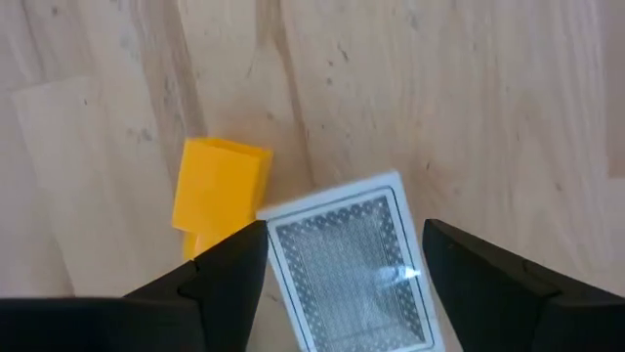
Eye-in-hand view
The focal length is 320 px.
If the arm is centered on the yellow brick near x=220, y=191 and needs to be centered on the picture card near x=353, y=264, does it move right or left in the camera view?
right
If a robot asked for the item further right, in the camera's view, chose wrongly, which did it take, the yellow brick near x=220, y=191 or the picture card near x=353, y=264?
the yellow brick
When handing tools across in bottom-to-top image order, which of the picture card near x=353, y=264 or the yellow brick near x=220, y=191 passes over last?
the yellow brick
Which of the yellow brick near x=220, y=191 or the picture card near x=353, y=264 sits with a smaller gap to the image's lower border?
the picture card
